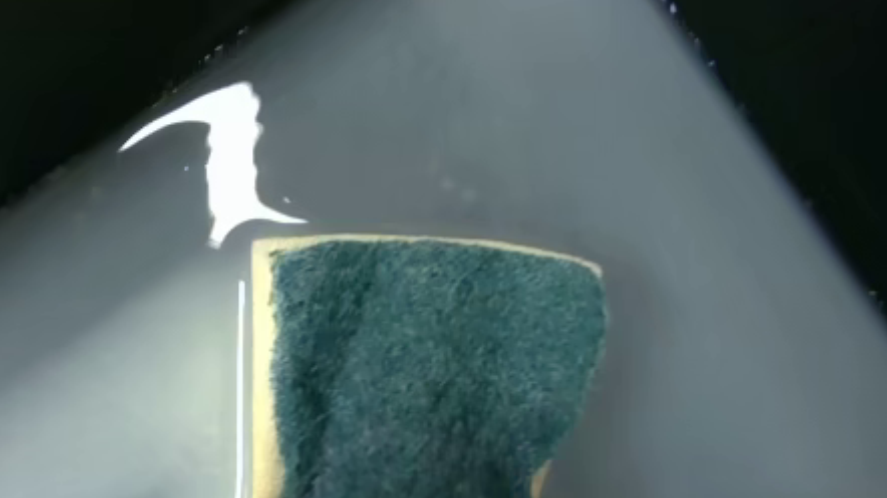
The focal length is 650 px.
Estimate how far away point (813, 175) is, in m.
0.12
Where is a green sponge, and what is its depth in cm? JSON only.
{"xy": [428, 344], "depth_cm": 9.2}
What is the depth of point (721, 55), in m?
0.12
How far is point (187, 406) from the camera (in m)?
0.12
